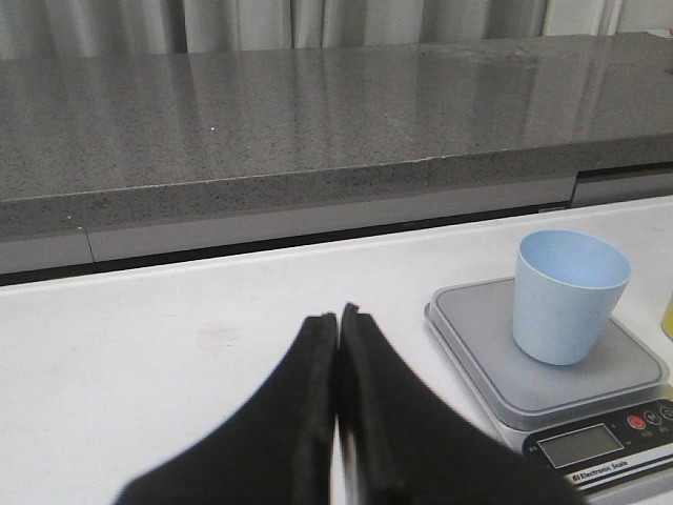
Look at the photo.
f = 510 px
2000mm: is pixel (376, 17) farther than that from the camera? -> no
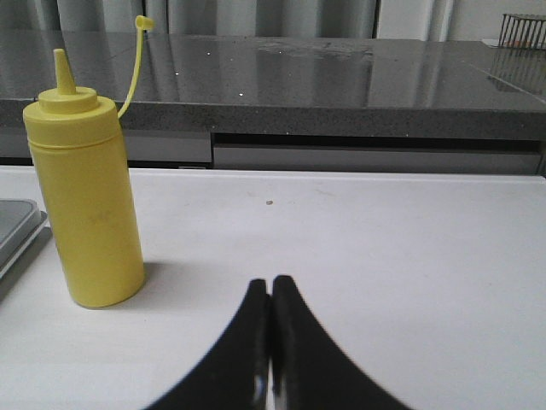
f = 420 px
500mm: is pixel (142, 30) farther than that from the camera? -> no
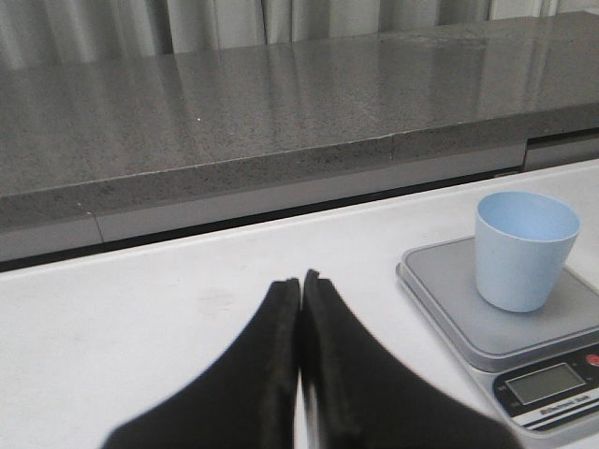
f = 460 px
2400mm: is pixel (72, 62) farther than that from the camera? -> no
